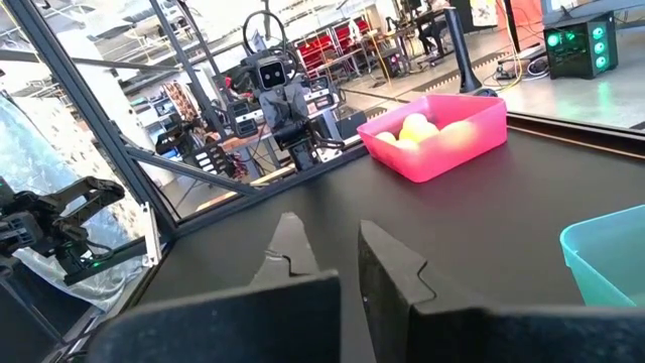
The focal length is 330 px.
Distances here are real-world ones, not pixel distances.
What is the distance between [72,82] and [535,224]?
2.637ft

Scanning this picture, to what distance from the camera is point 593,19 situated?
257.6 cm

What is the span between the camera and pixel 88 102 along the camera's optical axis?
0.651 metres

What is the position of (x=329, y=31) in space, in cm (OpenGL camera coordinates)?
(6.3, 172.4, -376.8)

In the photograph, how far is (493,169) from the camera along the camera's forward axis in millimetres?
445

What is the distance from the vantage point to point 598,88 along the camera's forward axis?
7.936 ft

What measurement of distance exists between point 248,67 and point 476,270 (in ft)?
1.525

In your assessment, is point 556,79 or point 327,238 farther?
point 556,79

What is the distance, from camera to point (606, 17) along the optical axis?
8.491ft

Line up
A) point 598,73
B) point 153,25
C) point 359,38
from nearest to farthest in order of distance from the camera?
point 598,73, point 153,25, point 359,38

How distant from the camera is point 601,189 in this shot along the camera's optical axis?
0.328 m

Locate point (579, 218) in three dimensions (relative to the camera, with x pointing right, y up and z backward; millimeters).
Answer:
(240, -34, -304)

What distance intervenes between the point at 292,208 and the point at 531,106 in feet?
9.009

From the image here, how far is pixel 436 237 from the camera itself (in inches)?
14.30

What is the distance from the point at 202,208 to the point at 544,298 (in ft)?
2.291

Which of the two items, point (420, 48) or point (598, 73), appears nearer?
point (598, 73)

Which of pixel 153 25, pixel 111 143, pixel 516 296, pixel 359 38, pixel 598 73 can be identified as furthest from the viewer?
pixel 359 38

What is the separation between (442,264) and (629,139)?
10.76 inches

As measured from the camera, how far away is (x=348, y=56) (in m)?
3.810

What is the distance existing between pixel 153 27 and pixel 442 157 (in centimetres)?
365.2

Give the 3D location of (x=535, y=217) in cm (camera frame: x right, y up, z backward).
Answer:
(21.4, -3.6, -32.9)

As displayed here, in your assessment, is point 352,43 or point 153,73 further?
point 352,43

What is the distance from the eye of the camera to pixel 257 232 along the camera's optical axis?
22.31 inches
